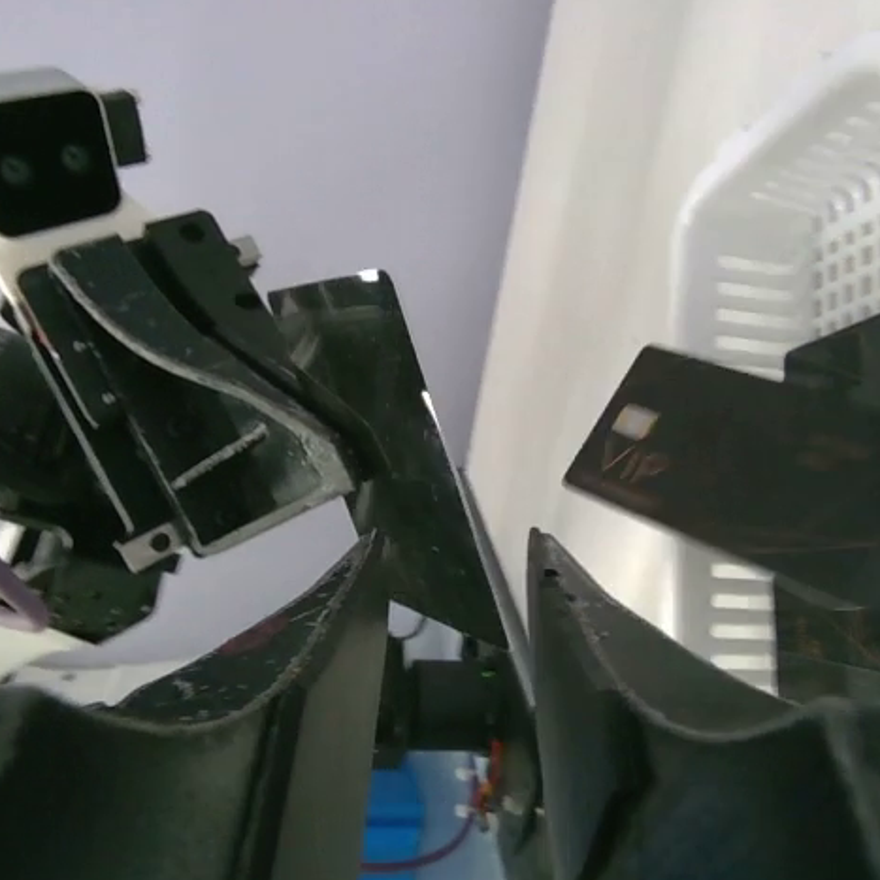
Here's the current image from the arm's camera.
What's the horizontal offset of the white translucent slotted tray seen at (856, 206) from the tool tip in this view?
To be in line with the white translucent slotted tray seen at (856, 206), the fingertips should slide 12.2 cm right.
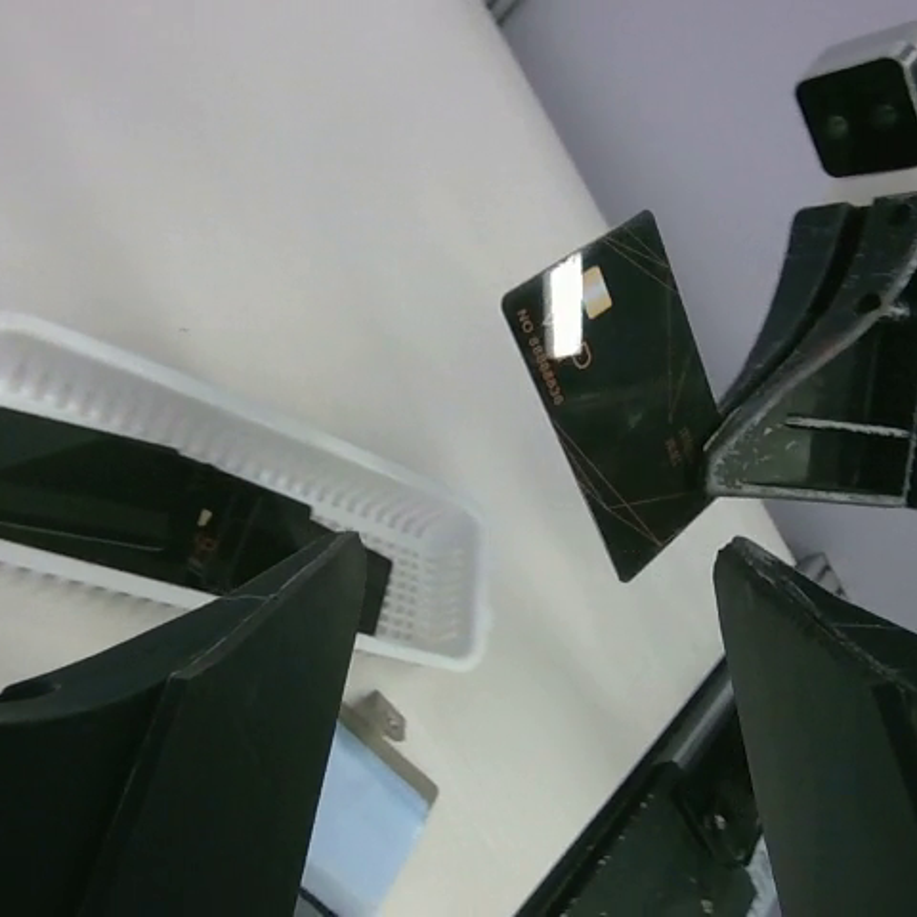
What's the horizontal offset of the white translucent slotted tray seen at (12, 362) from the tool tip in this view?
To be in line with the white translucent slotted tray seen at (12, 362), the fingertips should slide 23.5 cm left.
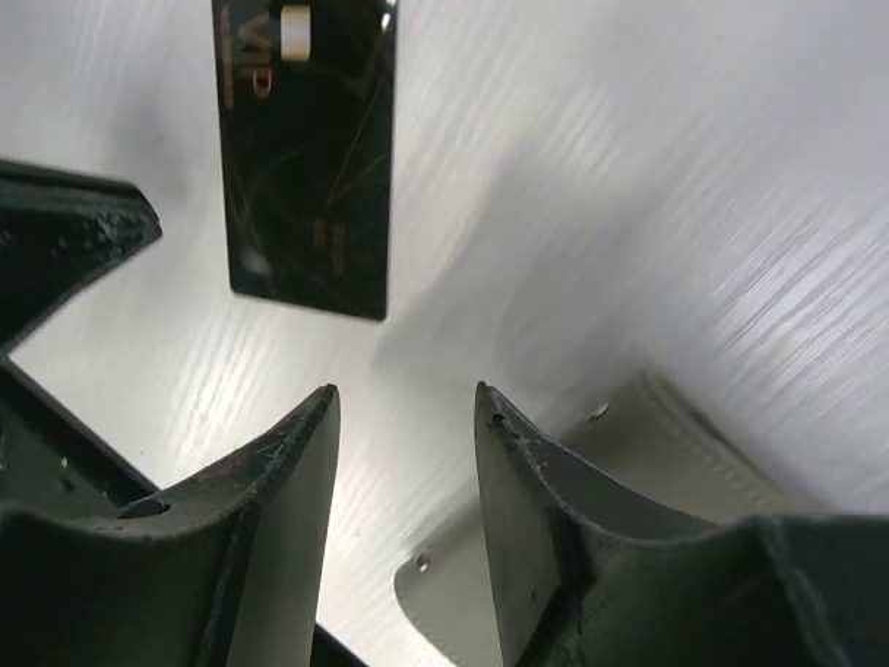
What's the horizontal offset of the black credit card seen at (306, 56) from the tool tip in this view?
To be in line with the black credit card seen at (306, 56), the fingertips should slide 2.6 cm left.
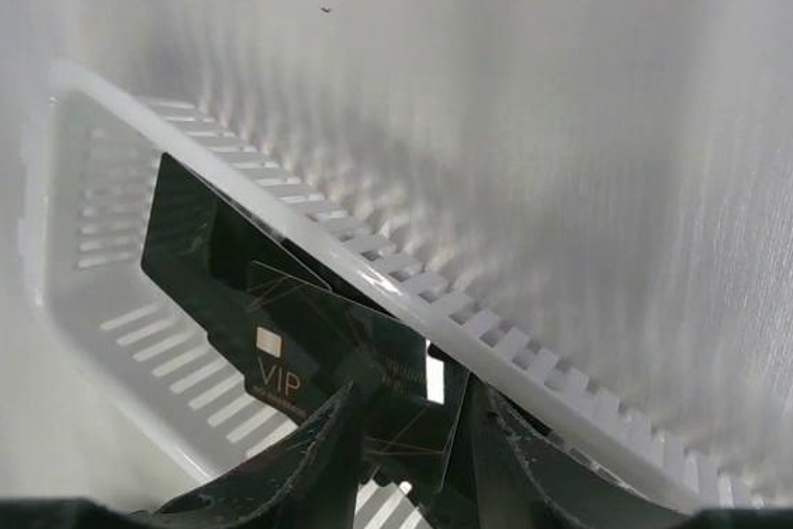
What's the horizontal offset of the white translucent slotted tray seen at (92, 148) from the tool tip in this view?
To be in line with the white translucent slotted tray seen at (92, 148), the fingertips should slide 11.1 cm left.
